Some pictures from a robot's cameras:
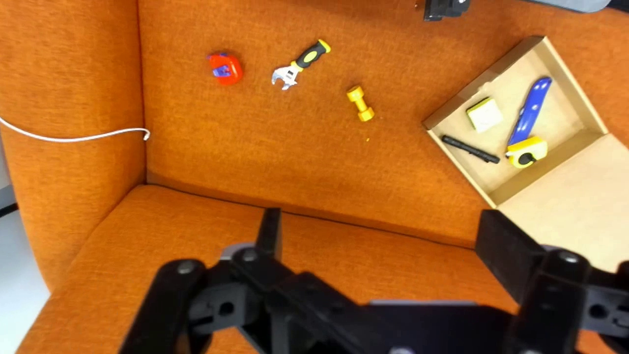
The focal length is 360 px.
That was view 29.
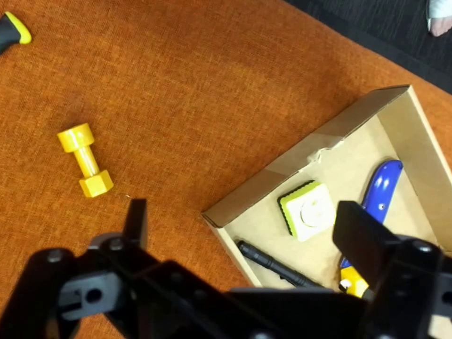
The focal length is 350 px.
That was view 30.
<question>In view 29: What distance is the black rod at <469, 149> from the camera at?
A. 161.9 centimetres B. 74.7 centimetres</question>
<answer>B</answer>
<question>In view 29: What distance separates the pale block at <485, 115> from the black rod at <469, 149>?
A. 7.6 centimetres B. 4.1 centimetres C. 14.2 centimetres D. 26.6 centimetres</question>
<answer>A</answer>
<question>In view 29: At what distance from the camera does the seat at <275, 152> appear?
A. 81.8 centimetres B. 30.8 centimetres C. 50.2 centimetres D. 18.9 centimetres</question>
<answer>A</answer>
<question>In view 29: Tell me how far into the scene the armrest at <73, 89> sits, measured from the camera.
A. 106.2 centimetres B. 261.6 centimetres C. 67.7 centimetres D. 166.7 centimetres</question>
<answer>C</answer>
